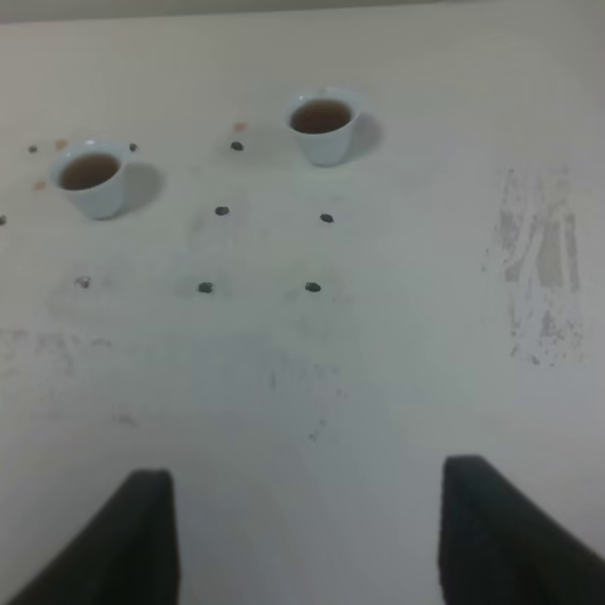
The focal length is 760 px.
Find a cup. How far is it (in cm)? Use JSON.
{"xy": [320, 116], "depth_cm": 54.9}
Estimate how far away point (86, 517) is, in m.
0.407
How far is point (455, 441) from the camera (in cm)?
40.3
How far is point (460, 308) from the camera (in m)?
0.460
